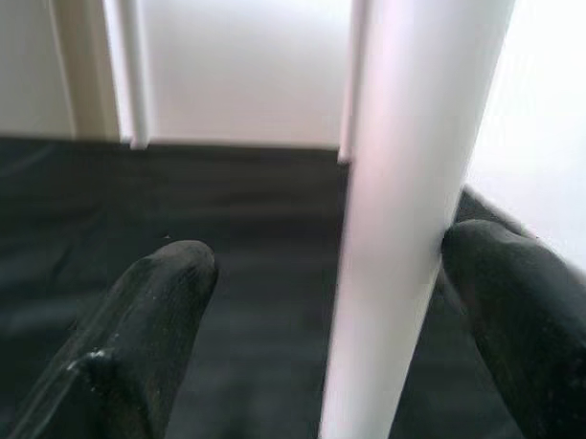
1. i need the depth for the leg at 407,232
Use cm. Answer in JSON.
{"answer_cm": 9.6}
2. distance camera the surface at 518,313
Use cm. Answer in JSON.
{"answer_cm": 6.7}
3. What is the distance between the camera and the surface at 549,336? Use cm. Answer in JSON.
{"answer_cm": 6.1}
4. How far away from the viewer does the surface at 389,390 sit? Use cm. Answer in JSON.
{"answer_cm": 11.9}
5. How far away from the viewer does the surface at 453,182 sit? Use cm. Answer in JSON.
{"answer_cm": 9.5}
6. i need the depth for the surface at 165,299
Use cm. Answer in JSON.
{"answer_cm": 6.9}
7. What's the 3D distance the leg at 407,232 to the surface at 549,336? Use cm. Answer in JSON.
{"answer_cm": 4.0}
